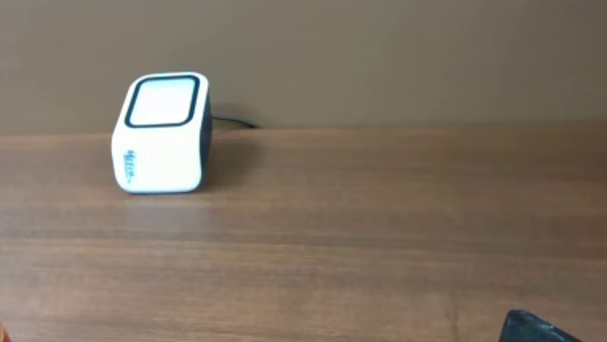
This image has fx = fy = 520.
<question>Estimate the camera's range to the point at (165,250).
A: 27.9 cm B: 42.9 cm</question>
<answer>B</answer>
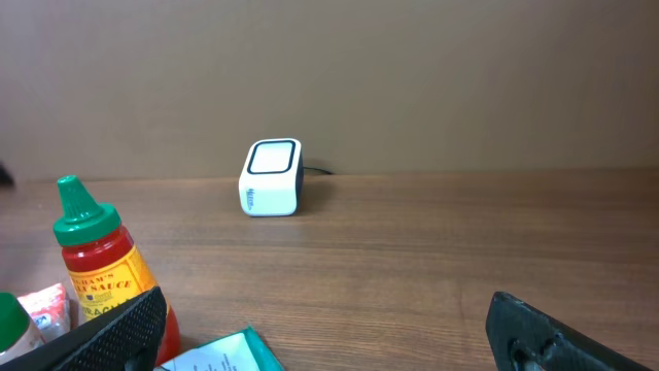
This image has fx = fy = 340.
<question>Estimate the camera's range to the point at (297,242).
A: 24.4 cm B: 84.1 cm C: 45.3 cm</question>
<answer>C</answer>
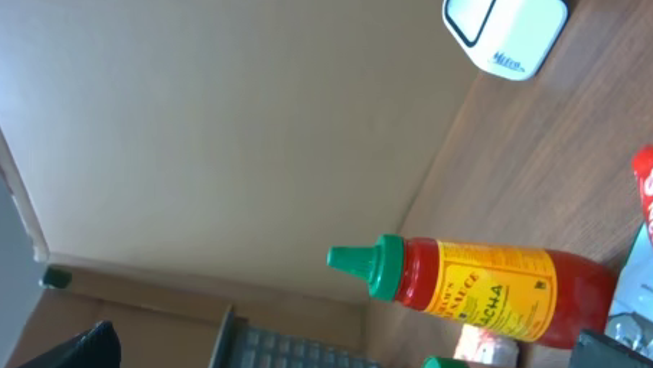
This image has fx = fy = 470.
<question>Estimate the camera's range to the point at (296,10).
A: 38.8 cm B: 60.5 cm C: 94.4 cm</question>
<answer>B</answer>
